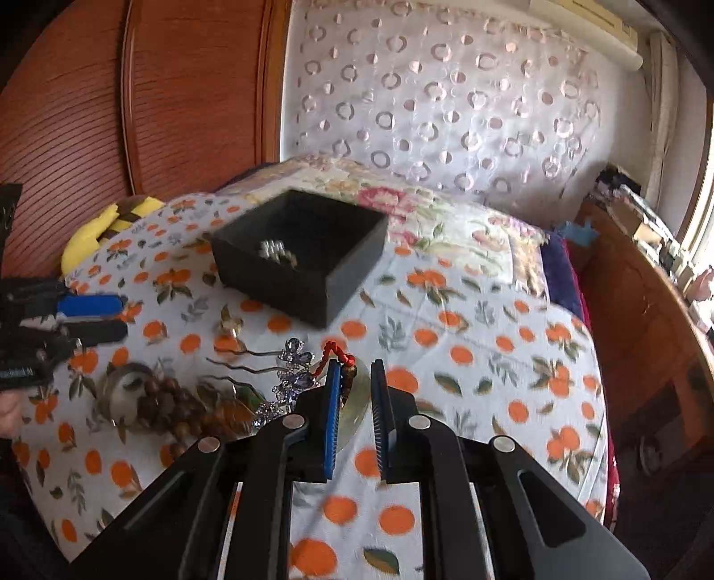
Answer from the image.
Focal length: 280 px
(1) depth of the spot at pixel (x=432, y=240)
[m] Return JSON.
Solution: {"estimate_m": 0.893}
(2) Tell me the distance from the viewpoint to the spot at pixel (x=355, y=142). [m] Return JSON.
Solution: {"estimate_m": 1.883}
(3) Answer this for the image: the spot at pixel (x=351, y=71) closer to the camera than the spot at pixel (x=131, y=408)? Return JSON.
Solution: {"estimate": false}
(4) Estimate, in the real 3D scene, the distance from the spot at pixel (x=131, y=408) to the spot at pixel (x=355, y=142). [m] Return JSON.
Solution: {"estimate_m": 2.185}
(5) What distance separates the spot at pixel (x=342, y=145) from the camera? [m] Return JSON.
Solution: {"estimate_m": 1.927}
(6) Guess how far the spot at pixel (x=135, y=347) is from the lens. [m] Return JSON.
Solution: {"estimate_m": 0.185}
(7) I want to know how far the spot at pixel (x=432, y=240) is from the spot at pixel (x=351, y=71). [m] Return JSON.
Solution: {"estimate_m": 1.634}
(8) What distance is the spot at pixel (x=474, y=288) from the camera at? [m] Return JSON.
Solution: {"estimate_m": 0.288}
